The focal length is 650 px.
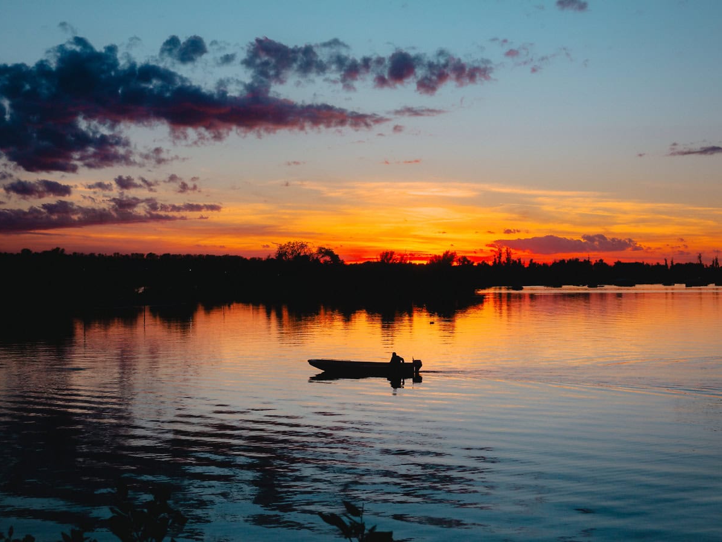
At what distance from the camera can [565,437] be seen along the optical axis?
4188 cm

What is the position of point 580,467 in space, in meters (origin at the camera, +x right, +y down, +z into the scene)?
(11.38, 10.21, 34.06)

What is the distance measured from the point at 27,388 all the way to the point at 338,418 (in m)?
33.2

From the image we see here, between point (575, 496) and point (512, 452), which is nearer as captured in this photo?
point (575, 496)

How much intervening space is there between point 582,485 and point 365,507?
10827 millimetres

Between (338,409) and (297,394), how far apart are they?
8001mm

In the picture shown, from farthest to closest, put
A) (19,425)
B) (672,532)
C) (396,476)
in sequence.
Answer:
(19,425) > (396,476) > (672,532)

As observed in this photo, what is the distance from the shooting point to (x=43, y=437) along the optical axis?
134 ft

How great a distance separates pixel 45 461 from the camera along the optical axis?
3469 cm

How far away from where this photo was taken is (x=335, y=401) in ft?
184

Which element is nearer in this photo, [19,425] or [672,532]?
[672,532]

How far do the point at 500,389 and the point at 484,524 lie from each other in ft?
122

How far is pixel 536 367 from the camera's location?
252 ft

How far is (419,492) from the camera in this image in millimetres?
29628

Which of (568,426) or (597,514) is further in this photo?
(568,426)

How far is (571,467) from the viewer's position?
1342 inches

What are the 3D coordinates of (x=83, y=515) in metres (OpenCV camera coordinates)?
(-11.20, 9.86, 26.06)

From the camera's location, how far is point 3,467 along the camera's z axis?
33.2 meters

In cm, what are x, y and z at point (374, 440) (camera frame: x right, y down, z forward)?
(86, 1057, 4074)

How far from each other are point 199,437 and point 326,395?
19.5m

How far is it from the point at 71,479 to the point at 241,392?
1156 inches

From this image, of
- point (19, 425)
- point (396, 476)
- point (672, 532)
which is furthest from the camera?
point (19, 425)

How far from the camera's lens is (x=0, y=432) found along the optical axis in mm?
42131
